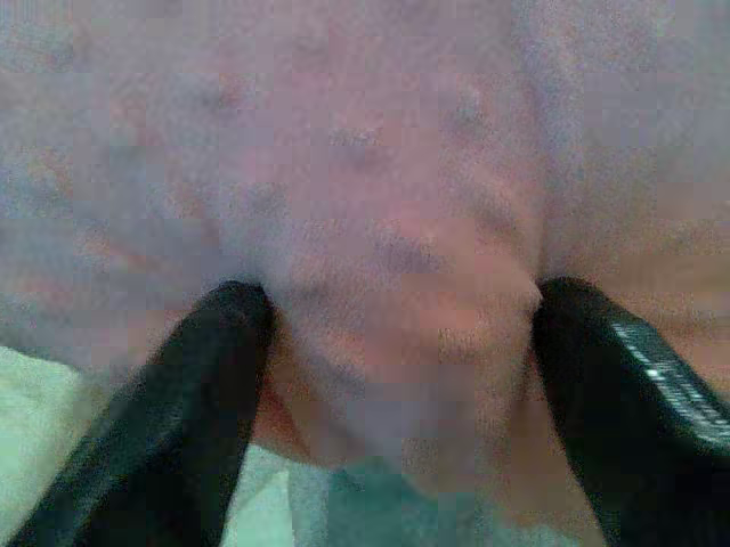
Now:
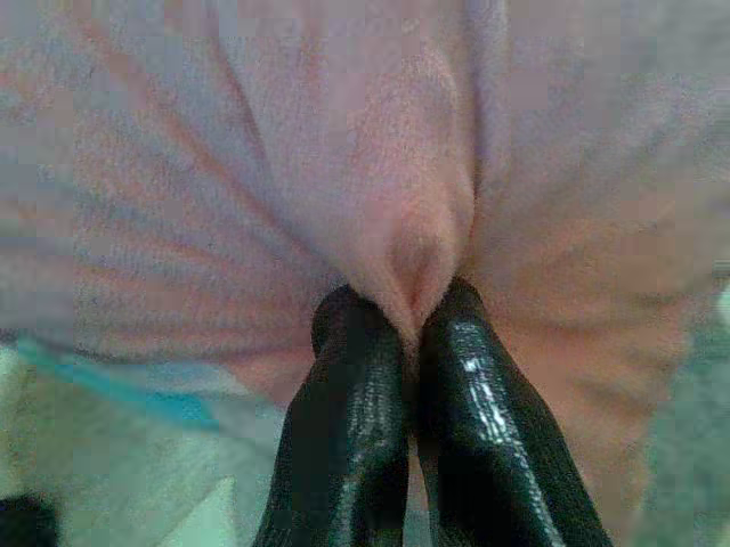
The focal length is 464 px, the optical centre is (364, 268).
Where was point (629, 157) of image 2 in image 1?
out of view
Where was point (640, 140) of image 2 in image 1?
out of view
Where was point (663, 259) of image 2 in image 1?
out of view
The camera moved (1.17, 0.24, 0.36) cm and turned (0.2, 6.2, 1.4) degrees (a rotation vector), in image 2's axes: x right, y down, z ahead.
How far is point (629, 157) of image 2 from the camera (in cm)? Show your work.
Match in image 1: out of view, so can't triangulate
Estimated depth ≈ 10.3 cm
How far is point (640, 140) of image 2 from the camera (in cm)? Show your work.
Match in image 1: out of view, so can't triangulate
Estimated depth ≈ 10.1 cm
